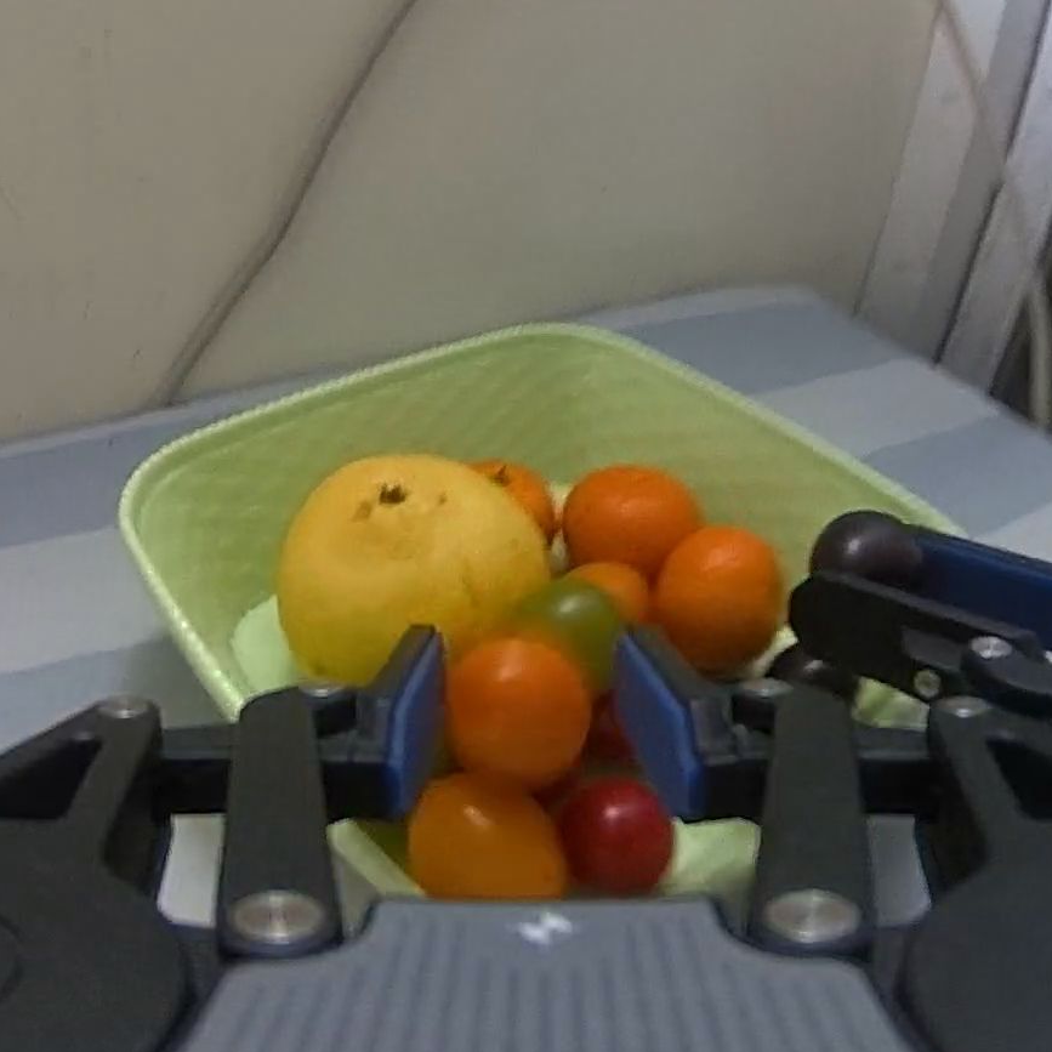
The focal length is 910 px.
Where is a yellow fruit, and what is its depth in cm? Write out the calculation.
Position in the image: (403, 541)
Opposite edges: (277, 598), (530, 521)
Apparent size = √((530 − 277)² + (598 − 521)²) = 264 px
True size ≈ 5.9 cm
Distance from the camera = focal length × true size / apparent size = 910 × 5.9 / 264 = 20.3 cm
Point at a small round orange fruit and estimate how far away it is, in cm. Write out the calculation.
Position in the image: (626, 513)
Opposite edges: (563, 508), (693, 531)
Apparent size = √((693 − 563)² + (531 − 508)²) = 132 px
True size ≈ 3.6 cm
Distance from the camera = focal length × true size / apparent size = 910 × 3.6 / 132 = 24.8 cm
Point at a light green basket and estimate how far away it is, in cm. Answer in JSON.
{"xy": [558, 398], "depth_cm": 29.5}
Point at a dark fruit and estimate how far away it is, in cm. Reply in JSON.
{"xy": [875, 546], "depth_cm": 17.3}
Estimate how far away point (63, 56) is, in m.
0.249
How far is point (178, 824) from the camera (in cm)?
18.3
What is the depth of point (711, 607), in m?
0.218
